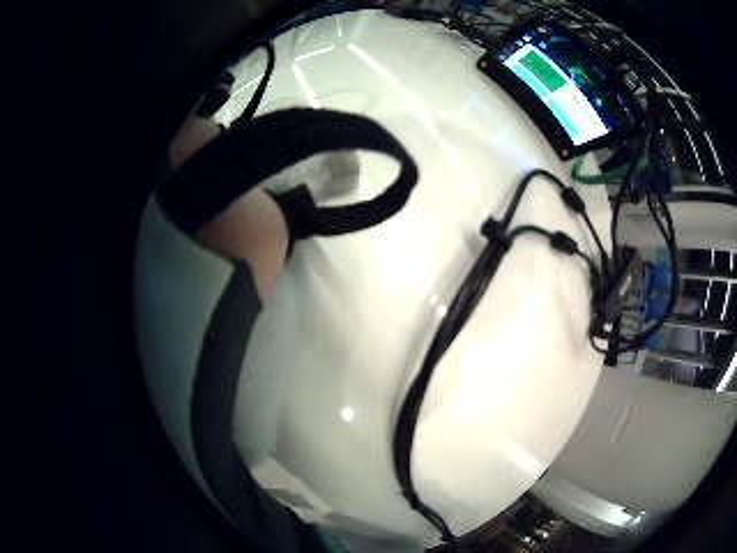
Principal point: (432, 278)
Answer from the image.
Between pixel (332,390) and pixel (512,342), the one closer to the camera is pixel (332,390).
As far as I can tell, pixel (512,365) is 9.8 centimeters from the camera.
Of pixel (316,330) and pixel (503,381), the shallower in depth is pixel (316,330).
